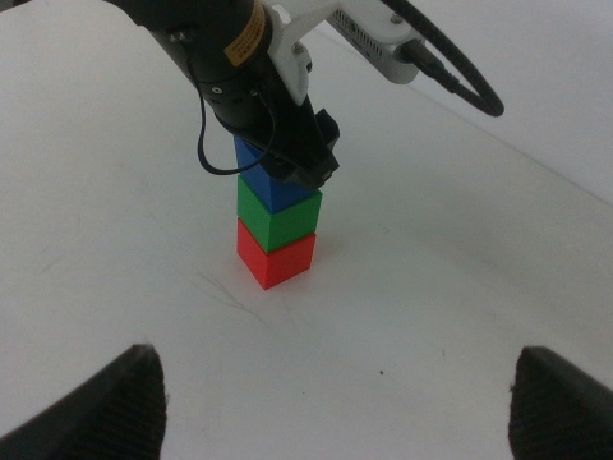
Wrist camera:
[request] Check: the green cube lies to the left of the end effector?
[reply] yep
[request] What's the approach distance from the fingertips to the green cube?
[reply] roughly 339mm
